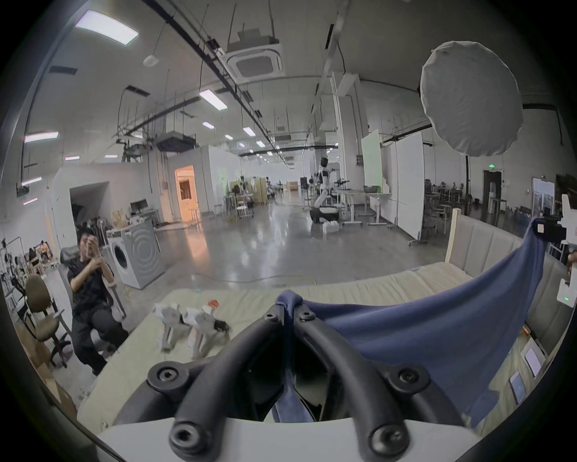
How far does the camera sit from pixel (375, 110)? 16.6 feet
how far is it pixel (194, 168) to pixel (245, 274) 19.2 feet
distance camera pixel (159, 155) 17.0 feet
